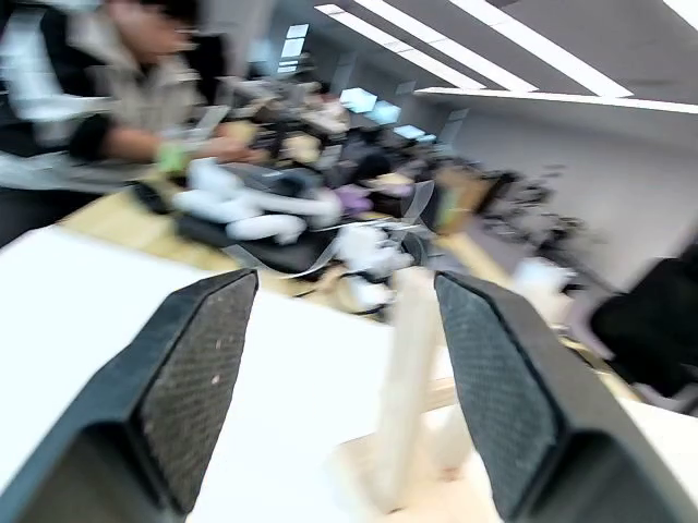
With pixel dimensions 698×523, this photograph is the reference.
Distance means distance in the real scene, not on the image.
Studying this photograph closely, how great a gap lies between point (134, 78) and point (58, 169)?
29.1 centimetres

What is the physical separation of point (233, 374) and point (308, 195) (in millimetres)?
666

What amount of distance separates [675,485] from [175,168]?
32.89 inches

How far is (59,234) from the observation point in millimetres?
451

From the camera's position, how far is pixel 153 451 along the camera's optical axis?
0.053 metres

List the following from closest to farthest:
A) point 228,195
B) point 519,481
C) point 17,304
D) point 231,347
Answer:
point 519,481 → point 231,347 → point 17,304 → point 228,195

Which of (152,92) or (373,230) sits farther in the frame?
(152,92)

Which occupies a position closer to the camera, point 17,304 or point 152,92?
point 17,304

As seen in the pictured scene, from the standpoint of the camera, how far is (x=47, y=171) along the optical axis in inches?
31.11

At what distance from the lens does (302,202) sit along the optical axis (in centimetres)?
69.4

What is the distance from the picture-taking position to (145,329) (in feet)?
0.208

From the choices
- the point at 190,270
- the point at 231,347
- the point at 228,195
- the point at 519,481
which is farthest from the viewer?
the point at 228,195

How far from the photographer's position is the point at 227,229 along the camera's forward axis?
611 millimetres

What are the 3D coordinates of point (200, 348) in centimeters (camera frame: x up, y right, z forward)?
(-1.6, -2.9, 6.6)

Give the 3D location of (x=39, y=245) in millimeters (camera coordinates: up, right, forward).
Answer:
(30, -389, 419)

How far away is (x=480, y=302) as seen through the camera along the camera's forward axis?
0.071 m

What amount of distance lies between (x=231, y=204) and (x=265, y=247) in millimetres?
101

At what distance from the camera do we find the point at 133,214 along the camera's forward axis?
1.906ft

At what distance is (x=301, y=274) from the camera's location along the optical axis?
1.989ft

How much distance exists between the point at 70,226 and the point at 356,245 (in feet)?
1.546

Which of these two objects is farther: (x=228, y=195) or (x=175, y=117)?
(x=175, y=117)

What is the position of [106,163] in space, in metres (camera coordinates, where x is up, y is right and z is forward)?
(0.266, -0.603, 0.836)

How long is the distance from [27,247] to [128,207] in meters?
0.208
